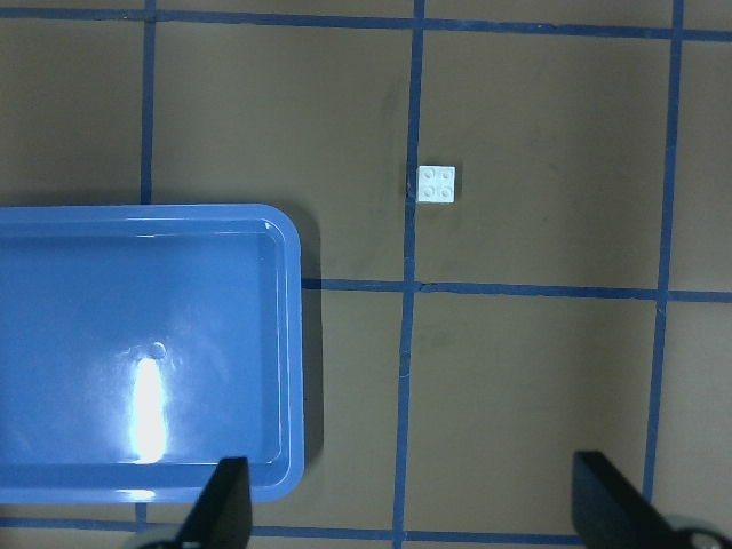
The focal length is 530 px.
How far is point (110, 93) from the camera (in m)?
0.489
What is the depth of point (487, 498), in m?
0.511
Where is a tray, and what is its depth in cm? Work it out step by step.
Pixel: (138, 344)
Edge pixels: (160, 205), (160, 502)
Apparent size = 502 - 205 = 297 px
Real size: about 26.7 cm
Distance = focal length * real size / apparent size = 530 * 26.7 / 297 = 47.6 cm
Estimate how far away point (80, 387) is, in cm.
50.2
